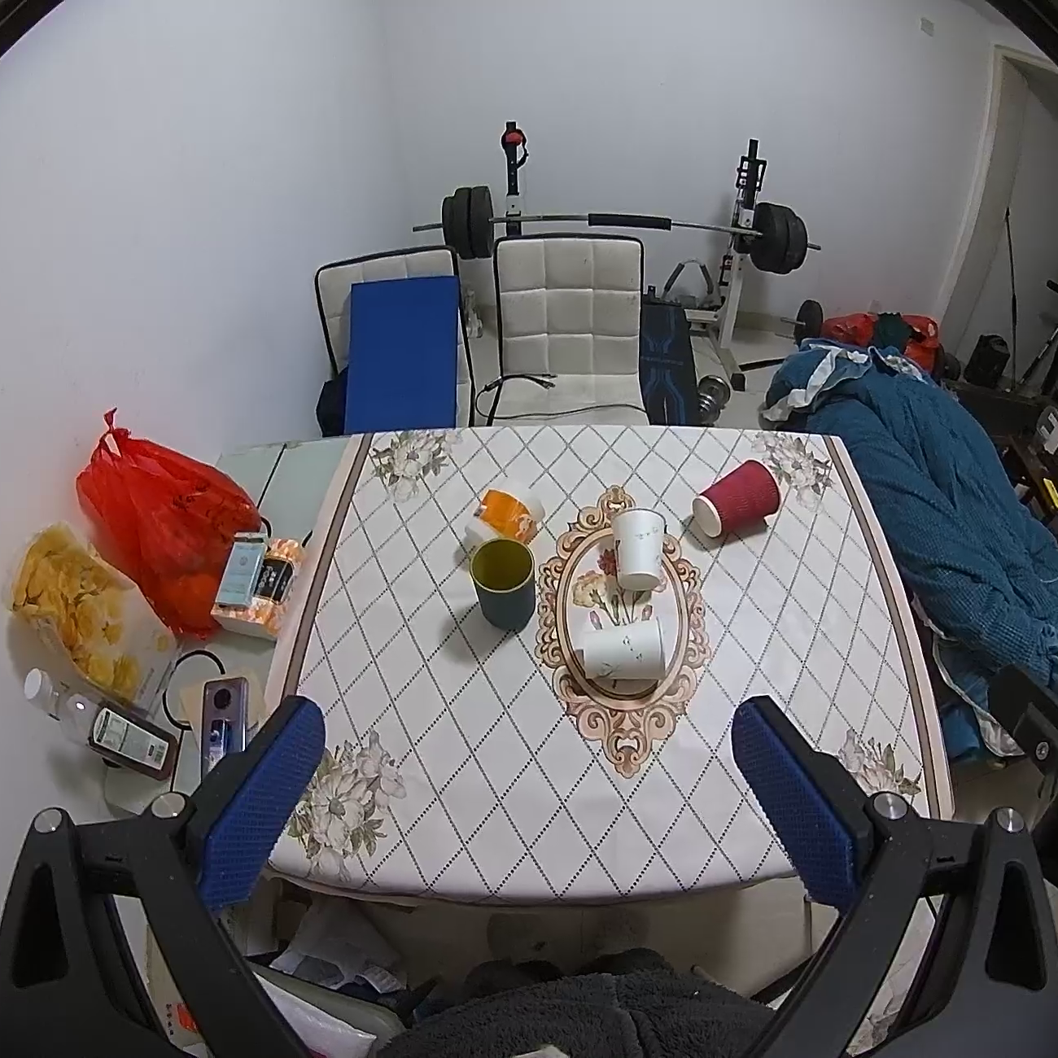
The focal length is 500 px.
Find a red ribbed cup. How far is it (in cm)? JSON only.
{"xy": [745, 494], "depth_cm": 63.2}
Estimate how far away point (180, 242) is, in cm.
60.0
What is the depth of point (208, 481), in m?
0.614
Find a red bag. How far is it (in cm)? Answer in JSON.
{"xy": [171, 516], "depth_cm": 56.0}
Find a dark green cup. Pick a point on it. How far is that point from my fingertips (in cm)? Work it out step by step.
Where the fingertips would meet: at (524, 683), depth ~ 13.1 cm
Dark green cup: at (501, 563), depth ~ 57.5 cm
Forward = object depth - fingertip depth = 57.5 - 13.1 = 44.4 cm
Right of the fingertips ~ -2.7 cm
Down from the fingertips ~ -2.3 cm
Straight-line distance = sqrt(forward**2 + right**2 + down**2) = sqrt(44.4**2 + (-2.7)**2 + (-2.3)**2) = 44.5 cm
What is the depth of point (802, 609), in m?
0.602
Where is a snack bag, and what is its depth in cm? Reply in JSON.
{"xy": [125, 644], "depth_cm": 49.8}
